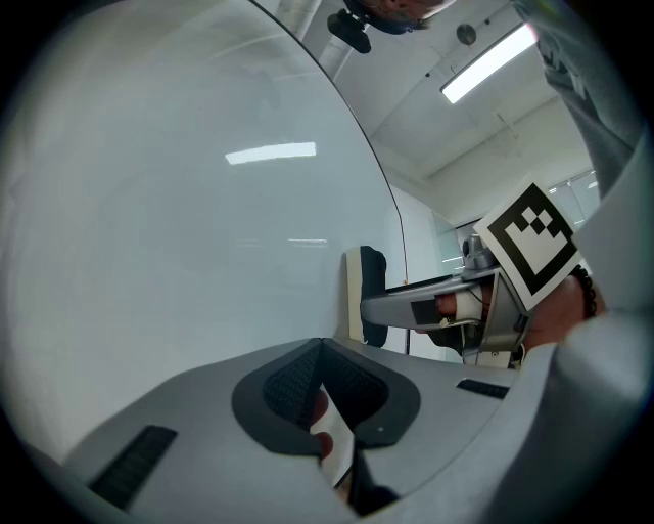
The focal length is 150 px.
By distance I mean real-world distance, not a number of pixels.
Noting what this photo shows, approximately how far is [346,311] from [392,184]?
2314 mm

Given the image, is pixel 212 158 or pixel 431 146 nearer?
pixel 212 158

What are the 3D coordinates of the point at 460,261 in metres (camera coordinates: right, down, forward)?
(2.335, -0.011, 2.201)

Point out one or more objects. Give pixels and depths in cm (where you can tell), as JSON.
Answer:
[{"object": "whiteboard", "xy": [185, 205]}, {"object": "eraser", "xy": [367, 294], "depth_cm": 16.0}]

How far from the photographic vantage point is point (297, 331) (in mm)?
108

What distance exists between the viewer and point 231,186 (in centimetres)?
7.7

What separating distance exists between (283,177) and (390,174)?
2488 mm

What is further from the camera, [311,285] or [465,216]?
[465,216]

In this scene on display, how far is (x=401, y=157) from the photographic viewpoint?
2258 millimetres

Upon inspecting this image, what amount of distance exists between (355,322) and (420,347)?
1306 mm

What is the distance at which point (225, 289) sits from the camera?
71mm

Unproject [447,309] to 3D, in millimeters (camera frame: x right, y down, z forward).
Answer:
(96, 38, 102)

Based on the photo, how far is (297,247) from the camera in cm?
11.8

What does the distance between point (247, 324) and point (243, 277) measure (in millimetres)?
27

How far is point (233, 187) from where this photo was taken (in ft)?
0.255

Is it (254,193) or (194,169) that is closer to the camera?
(194,169)

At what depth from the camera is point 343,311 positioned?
0.545ft

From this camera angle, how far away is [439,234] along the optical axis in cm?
191.1
